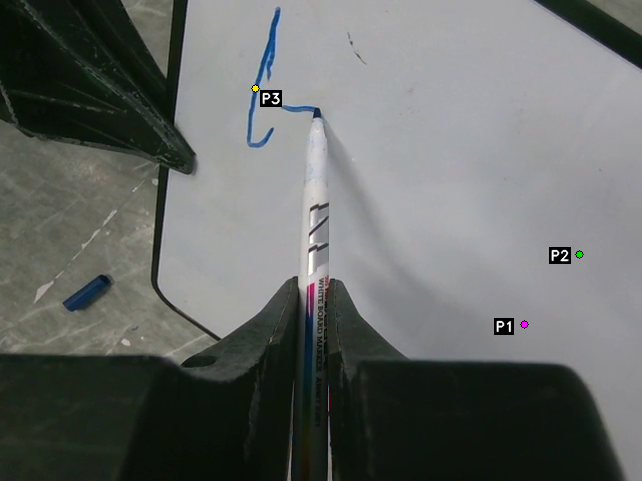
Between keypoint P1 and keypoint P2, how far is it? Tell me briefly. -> The vector from keypoint P2 to keypoint P1 has a length of 0.045 metres.
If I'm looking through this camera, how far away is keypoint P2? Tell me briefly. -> From where the picture was taken, keypoint P2 is about 0.139 metres away.
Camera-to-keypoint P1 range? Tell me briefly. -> The distance from the camera to keypoint P1 is 0.170 metres.
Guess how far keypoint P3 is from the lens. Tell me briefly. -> The distance from the camera to keypoint P3 is 0.158 metres.
